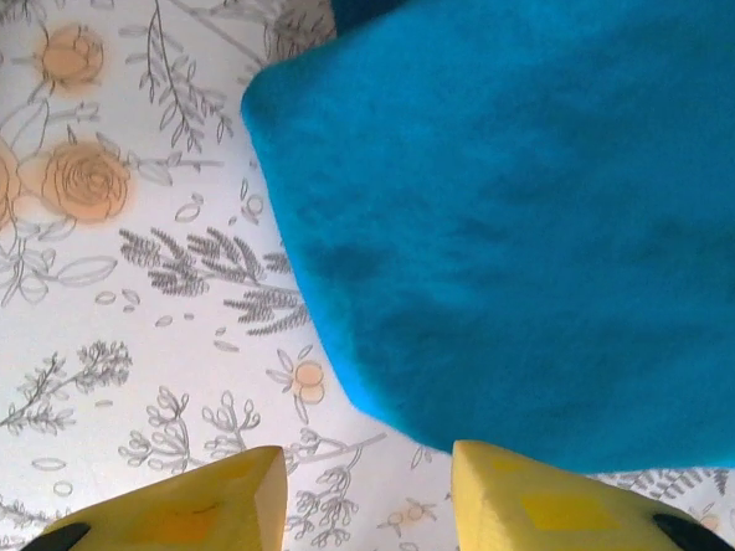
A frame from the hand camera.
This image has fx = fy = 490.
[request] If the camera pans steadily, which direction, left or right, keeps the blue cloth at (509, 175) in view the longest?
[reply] right
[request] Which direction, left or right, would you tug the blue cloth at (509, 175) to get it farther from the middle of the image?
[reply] right
